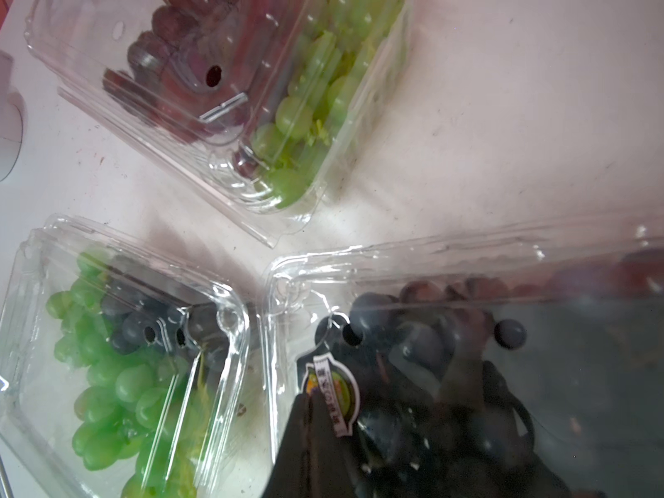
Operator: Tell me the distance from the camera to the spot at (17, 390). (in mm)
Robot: 173 millimeters
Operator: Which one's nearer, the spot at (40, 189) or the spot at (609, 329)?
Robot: The spot at (609, 329)
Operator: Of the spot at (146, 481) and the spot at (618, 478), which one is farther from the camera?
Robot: The spot at (146, 481)
